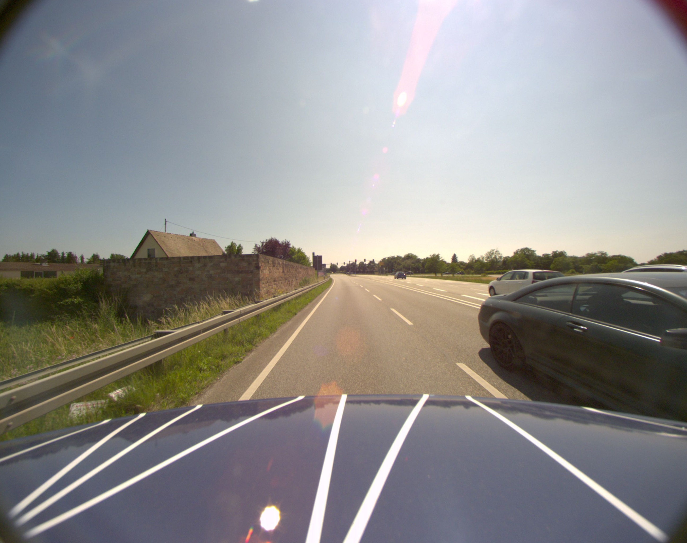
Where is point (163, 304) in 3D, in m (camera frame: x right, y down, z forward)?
(-8.30, 1.39, 11.05)

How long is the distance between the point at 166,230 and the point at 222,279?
31187 mm

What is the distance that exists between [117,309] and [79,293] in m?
1.99

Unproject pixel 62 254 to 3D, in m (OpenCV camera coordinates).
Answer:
(-66.69, -4.56, 56.93)

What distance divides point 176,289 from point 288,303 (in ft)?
16.6

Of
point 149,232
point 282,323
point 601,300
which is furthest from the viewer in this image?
point 149,232

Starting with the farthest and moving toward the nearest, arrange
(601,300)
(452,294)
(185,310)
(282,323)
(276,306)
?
(452,294), (185,310), (276,306), (282,323), (601,300)

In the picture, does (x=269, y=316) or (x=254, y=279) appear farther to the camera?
(x=254, y=279)

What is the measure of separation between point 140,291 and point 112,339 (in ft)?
13.4

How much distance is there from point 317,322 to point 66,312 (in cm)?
1192

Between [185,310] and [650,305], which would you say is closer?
[650,305]

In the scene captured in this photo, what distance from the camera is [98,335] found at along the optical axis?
7.52 m

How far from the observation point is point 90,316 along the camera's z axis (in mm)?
10275

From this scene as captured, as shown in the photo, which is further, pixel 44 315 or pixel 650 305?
pixel 44 315

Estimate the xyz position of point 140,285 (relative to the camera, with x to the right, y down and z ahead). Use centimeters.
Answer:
(-971, 54, 1145)

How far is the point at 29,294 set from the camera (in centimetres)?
1211

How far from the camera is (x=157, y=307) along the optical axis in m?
11.2

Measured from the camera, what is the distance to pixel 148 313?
1137cm

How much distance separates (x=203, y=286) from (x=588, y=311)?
11712mm

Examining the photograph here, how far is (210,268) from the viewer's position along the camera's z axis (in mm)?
11823

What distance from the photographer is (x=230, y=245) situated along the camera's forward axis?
4020 cm

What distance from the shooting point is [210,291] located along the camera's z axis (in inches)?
403

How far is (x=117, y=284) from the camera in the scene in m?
11.9
